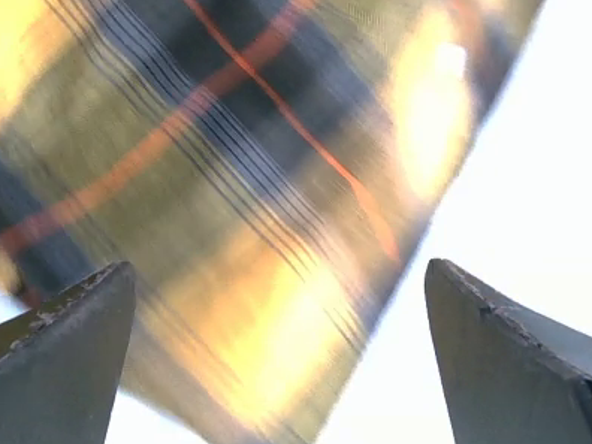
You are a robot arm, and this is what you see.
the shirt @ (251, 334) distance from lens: 19.1 centimeters
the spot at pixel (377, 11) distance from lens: 19.3 centimeters
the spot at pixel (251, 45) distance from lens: 17.4 centimeters
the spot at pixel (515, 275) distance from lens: 37.8 centimeters
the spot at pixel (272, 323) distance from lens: 19.3 centimeters
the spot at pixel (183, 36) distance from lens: 16.8 centimeters
